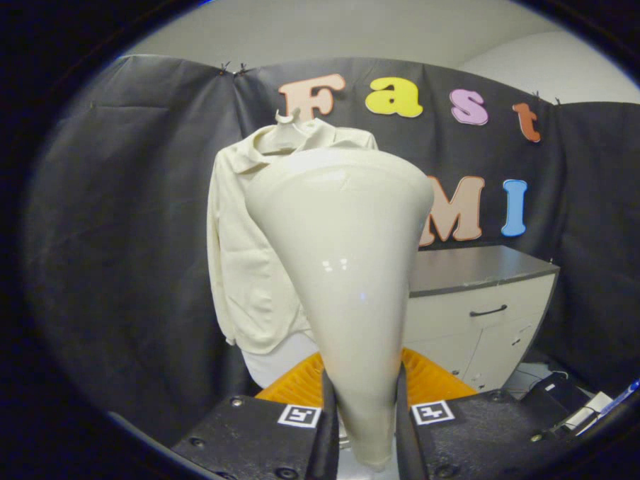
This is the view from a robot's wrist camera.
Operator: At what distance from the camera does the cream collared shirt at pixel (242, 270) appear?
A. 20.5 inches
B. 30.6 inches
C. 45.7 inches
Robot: A. 20.5 inches
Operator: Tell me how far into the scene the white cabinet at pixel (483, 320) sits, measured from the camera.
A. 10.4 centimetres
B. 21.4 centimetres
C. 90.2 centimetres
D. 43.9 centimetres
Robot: D. 43.9 centimetres
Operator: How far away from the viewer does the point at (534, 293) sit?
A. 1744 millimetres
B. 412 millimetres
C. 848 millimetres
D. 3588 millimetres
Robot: B. 412 millimetres
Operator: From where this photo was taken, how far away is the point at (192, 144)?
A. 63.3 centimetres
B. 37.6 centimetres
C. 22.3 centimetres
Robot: A. 63.3 centimetres
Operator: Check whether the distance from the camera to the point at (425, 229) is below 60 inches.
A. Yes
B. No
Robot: A. Yes
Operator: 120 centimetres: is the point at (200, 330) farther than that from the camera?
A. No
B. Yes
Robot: A. No
